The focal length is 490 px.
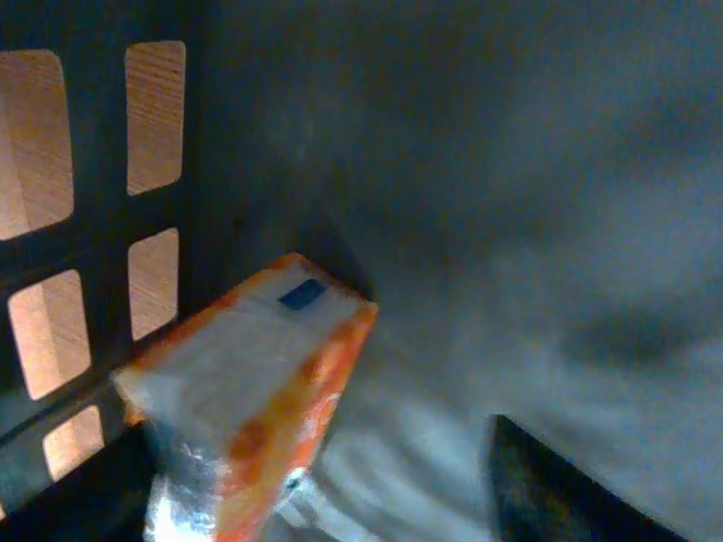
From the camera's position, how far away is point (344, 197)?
9.9 cm

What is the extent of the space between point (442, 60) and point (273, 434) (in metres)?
0.066

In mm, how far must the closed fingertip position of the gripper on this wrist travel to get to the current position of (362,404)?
31

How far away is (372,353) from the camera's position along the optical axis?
0.115 meters

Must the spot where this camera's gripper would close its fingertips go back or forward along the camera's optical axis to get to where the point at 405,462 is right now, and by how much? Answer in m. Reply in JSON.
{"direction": "forward", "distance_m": 0.033}

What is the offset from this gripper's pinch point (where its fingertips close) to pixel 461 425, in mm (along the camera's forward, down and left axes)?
(20, 2, -31)

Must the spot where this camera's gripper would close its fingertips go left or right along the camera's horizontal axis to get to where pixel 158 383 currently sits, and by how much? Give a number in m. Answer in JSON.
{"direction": "left", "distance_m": 0.023}

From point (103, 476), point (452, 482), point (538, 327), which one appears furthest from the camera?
point (452, 482)

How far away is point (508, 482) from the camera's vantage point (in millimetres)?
87

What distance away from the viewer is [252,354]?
0.268 feet

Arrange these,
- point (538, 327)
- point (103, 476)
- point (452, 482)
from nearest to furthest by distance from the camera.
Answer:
point (103, 476)
point (538, 327)
point (452, 482)

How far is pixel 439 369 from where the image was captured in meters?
0.110

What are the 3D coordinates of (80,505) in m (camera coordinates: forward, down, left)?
(0.064, 0.033, 0.039)

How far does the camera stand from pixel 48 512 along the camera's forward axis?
5.9 centimetres

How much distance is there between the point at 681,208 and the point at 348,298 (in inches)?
2.35

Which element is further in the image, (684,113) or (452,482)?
(452,482)

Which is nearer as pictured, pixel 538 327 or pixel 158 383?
pixel 158 383

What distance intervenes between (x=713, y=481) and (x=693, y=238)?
5.0cm

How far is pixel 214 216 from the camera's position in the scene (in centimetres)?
10.9

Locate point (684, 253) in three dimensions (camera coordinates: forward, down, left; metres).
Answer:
(0.080, -0.003, -0.050)

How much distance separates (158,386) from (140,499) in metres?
0.027

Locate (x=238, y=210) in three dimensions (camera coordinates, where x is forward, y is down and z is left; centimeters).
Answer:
(11.0, -1.4, 2.8)

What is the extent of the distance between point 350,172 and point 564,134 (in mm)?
38

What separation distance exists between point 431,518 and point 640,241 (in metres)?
0.093

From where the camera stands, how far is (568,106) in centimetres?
7.7

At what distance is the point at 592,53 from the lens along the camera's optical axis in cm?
7.2

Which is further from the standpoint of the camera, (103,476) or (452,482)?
(452,482)
